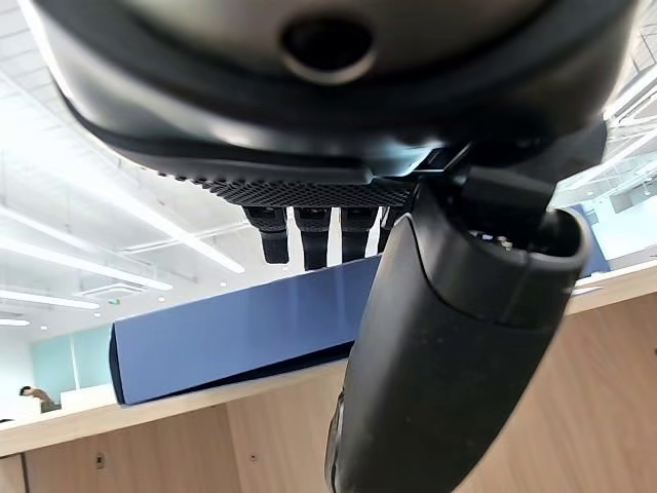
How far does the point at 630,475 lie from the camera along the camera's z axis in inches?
13.49

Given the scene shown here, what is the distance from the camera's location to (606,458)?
352 millimetres

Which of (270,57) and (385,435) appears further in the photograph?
(385,435)

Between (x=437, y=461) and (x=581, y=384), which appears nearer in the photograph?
(x=437, y=461)

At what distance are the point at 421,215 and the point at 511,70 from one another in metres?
0.027

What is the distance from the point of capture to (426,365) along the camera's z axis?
6.6 cm

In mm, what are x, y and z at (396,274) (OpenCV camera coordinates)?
(12, 4, 68)

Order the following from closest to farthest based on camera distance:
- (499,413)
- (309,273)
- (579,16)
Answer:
(579,16) → (499,413) → (309,273)

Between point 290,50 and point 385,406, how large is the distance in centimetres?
7.3

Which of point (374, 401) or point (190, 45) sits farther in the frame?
point (374, 401)

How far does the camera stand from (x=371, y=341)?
7.8 cm

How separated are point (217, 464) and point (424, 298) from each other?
390 mm

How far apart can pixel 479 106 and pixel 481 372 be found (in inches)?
1.96

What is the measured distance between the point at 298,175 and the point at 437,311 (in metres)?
0.039

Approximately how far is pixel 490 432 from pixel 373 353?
30mm

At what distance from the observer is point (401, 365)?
0.226 ft

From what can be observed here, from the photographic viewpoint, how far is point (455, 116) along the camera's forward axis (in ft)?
0.169

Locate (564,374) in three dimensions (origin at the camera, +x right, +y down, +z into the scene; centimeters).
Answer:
(27.1, 14.2, 38.1)

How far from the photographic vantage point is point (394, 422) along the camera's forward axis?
0.072 metres

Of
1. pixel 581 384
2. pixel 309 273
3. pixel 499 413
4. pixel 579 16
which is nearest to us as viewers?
pixel 579 16

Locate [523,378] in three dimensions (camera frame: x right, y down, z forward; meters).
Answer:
(0.036, 0.024, 0.063)

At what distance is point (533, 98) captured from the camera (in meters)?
0.050

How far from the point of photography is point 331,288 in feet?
0.400
